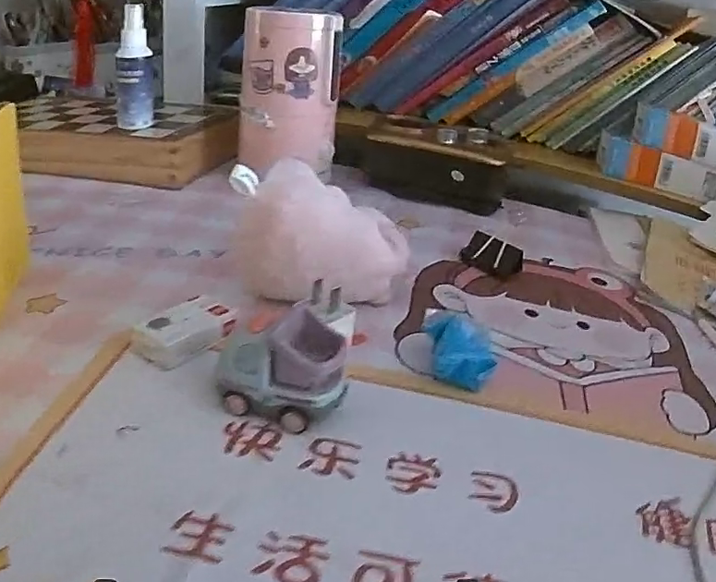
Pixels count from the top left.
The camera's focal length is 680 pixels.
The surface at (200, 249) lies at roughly 47.9 cm from the camera.
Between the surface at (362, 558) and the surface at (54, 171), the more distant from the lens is the surface at (54, 171).
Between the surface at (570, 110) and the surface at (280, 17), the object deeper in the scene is the surface at (570, 110).
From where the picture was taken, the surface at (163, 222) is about 52.1 cm away.
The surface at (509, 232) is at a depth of 58.1 cm.
